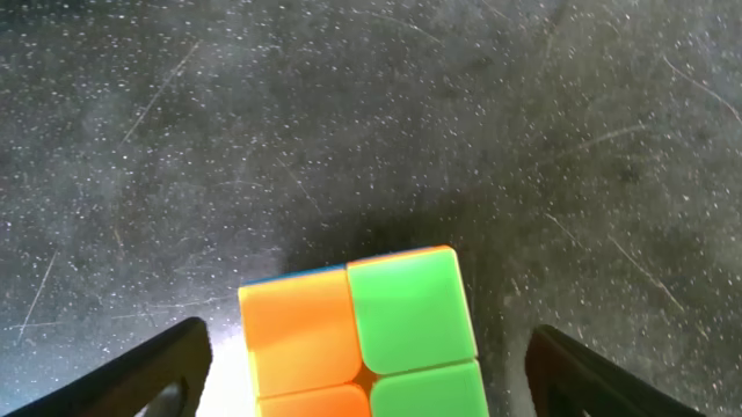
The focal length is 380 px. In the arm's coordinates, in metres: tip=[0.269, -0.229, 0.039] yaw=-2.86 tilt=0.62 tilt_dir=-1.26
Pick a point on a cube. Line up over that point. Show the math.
Cube: at (361, 336)
Where the gripper would land: (370, 328)
Error right in the image ≈ -0.002 m
Error up in the image ≈ 0.002 m
Image right, in the arm's axes = (cos(yaw), sin(yaw)) = (cos(-2.86), sin(-2.86)) = (-0.961, -0.278)
Image up, in the arm's axes = (-sin(yaw), cos(yaw)) = (0.278, -0.961)
Move = error right × image right + error up × image up = -0.002 × (-0.961, -0.278) + 0.002 × (0.278, -0.961) = (0.002, -0.001) m
New position = tip + move = (0.269, -0.229) + (0.002, -0.001) = (0.271, -0.230) m
Length of the move = √(0.002² + (-0.001)²) = 0.002 m
Lined up before moving (within 0.02 m)? 0.002 < 0.02, so yes
